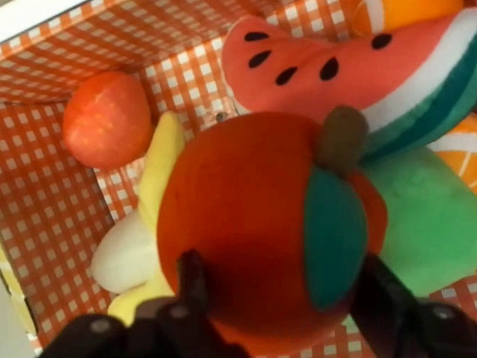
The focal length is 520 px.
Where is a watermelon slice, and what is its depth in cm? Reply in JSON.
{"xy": [414, 74], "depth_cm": 17.7}
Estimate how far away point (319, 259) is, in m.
0.145
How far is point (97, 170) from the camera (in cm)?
32.0
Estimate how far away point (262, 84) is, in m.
0.223
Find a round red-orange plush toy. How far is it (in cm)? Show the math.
Position in the image: (108, 131)
Endpoints: (101, 73), (111, 168)
Apparent span = sqrt((111 - 101)**2 + (168 - 73)**2) = 96 px
Real span ~ 5.2 cm
Depth = focal length * real span / apparent span = 520 * 5.2 / 96 = 28.2 cm
